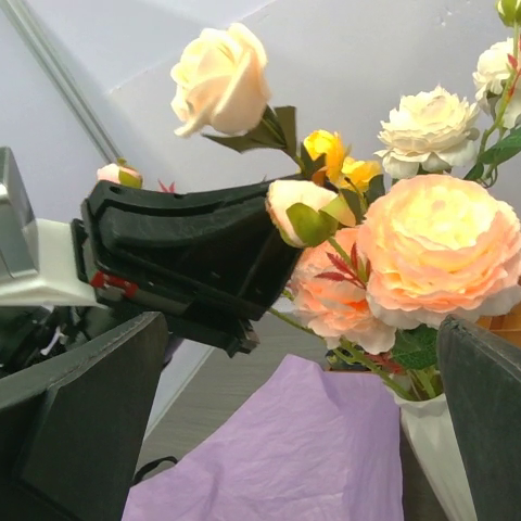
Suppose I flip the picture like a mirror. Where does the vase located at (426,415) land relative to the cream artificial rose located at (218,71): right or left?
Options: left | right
left
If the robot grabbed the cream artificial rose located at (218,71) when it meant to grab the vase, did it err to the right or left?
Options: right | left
left
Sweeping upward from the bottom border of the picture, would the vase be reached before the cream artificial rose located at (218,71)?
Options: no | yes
yes
